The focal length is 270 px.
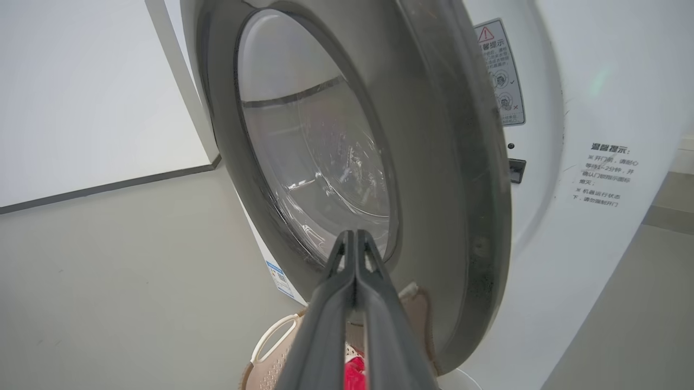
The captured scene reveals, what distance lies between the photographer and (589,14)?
0.140 m

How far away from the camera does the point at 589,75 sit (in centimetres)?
14.2

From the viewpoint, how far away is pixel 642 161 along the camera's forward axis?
5.98 inches

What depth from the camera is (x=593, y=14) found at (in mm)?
140

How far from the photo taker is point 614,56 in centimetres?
14.0

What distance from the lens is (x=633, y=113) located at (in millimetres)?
148
